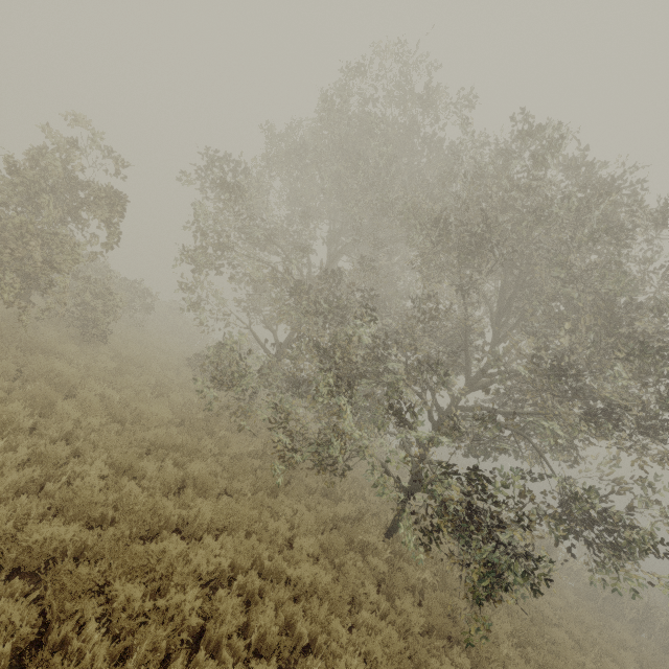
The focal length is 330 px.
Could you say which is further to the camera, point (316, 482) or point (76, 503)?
point (316, 482)

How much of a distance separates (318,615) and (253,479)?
3938 millimetres

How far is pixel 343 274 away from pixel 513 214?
17.9ft

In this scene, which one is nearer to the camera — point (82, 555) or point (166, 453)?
point (82, 555)

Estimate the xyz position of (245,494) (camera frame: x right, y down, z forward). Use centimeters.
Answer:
(-237, 426, 888)

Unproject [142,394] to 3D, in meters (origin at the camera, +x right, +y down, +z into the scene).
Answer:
(-5.69, 1.78, 9.92)

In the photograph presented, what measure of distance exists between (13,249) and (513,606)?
58.8 ft

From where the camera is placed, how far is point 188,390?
13211 mm

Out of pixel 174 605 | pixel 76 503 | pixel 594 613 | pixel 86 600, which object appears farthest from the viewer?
pixel 594 613

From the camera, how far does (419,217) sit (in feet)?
31.6

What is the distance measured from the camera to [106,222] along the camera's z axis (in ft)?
32.4

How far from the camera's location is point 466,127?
873cm

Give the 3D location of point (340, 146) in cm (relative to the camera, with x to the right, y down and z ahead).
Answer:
(22, -721, 1286)

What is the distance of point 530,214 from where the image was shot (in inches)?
311

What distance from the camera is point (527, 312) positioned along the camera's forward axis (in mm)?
9297

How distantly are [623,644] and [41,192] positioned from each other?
2514cm

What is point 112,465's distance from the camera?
695cm

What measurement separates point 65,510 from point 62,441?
2019 millimetres

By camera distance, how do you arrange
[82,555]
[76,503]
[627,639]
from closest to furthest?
[82,555] < [76,503] < [627,639]

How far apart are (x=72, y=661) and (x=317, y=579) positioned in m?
3.91

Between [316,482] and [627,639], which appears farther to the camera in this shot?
[627,639]

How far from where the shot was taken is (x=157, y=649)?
4.04 meters

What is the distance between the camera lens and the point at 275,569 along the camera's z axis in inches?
252
